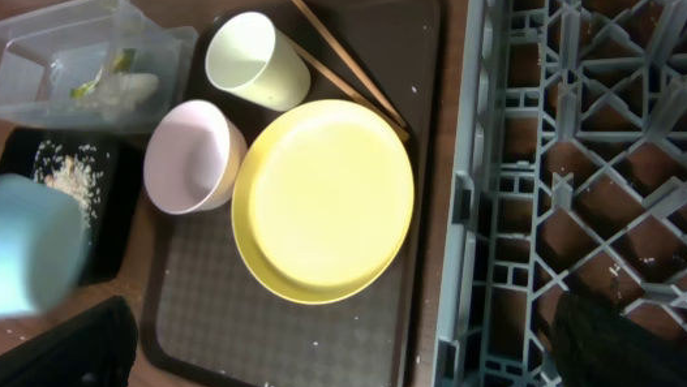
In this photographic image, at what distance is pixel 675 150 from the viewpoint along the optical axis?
10.93 inches

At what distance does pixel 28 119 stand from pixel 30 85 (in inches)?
5.25

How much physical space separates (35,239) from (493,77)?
0.356m

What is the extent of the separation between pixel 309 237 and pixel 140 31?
1.024 ft

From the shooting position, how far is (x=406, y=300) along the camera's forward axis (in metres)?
0.347

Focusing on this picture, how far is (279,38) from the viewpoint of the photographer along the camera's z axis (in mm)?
362

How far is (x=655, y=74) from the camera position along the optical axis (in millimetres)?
291

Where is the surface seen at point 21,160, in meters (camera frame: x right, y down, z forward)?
(-0.481, -0.049, 0.614)

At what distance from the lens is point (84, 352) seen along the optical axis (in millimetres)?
75

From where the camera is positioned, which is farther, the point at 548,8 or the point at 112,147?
the point at 112,147

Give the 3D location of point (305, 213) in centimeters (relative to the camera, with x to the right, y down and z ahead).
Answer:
(-3.6, 1.8, 40.0)

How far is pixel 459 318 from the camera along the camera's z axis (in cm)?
25.2

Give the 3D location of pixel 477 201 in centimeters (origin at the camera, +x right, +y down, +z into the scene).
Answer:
(8.4, 0.5, 26.8)

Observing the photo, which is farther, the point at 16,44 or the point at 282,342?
the point at 16,44

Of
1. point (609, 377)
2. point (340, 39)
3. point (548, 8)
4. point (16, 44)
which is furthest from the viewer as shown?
point (16, 44)

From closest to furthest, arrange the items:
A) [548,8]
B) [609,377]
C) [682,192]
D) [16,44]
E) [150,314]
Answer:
[609,377] → [682,192] → [548,8] → [150,314] → [16,44]

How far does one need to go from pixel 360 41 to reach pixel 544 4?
0.165m

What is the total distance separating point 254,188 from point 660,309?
33.7cm

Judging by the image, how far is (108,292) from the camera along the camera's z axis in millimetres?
503

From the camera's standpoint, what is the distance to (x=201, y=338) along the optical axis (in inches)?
16.90

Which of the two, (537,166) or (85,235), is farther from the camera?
(85,235)

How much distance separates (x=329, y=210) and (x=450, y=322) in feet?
0.575

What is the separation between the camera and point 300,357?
37.7 cm
